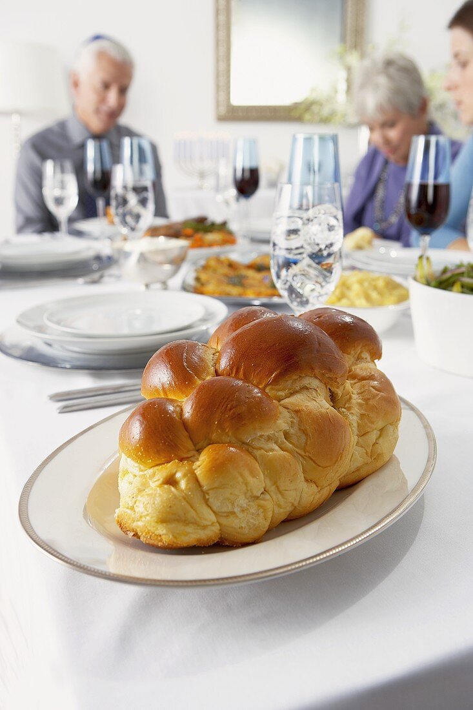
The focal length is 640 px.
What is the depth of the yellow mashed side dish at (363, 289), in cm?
103.1
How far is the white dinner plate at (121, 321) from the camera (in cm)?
84.7
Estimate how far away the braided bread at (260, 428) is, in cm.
45.6
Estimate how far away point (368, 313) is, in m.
0.966
